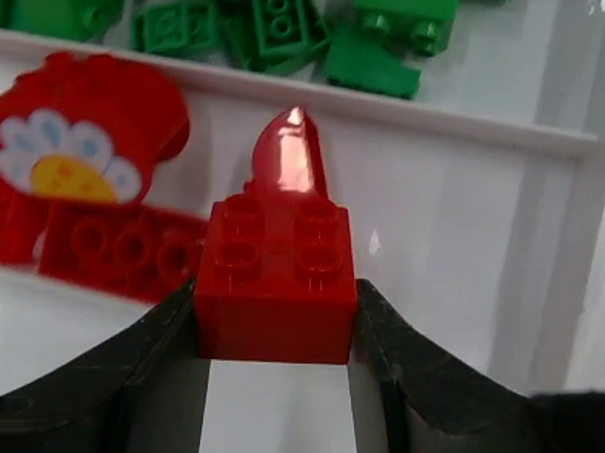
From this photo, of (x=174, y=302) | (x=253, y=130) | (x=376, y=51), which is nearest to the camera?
(x=174, y=302)

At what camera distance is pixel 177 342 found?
105mm

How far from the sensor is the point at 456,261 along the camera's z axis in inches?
8.22

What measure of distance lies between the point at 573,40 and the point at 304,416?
6.32 inches

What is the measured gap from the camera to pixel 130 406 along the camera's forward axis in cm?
7.6

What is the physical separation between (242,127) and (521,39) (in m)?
0.102

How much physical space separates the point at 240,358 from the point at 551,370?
0.110m

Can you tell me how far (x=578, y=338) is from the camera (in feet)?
0.558

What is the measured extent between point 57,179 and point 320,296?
12.0 cm

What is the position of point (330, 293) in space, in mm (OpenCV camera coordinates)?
(5, 13, 119)

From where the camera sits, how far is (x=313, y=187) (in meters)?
0.186

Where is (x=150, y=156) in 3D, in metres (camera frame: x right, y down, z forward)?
(-0.047, -0.022, 0.186)

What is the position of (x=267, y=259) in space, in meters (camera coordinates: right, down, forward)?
(-0.007, 0.007, 0.126)

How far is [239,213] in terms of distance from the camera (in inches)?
5.26

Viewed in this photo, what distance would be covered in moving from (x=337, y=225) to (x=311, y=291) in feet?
0.072

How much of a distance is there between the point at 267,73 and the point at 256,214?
0.285 ft

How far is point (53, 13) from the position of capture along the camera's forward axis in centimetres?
19.8

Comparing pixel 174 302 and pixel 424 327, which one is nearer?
pixel 174 302

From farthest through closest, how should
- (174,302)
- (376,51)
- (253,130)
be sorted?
(253,130)
(376,51)
(174,302)

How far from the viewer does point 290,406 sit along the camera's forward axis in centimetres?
21.8

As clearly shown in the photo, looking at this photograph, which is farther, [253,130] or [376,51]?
[253,130]

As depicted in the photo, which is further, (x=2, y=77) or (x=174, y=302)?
(x=2, y=77)

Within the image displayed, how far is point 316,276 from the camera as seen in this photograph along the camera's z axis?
4.76 inches
